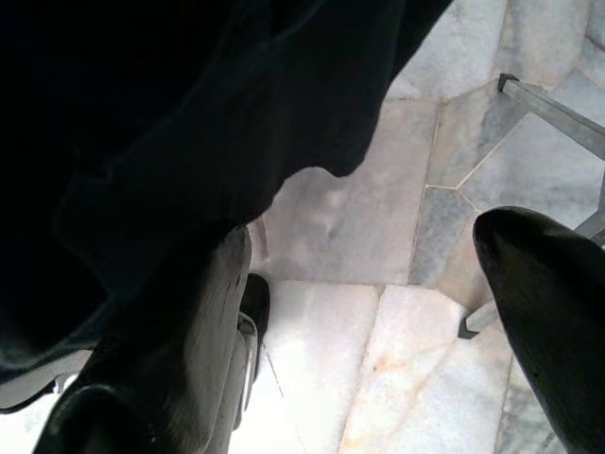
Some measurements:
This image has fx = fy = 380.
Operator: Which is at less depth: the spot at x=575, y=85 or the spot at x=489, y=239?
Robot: spot at x=489, y=239
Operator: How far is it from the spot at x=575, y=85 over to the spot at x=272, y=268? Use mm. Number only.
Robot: 558
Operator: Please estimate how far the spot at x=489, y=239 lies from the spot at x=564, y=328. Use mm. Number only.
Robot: 30
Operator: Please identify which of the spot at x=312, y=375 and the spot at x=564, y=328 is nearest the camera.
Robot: spot at x=564, y=328
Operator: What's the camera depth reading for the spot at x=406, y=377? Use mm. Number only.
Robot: 622
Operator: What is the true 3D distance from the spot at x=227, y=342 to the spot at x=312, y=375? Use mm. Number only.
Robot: 586
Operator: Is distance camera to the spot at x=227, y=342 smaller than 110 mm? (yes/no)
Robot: Yes
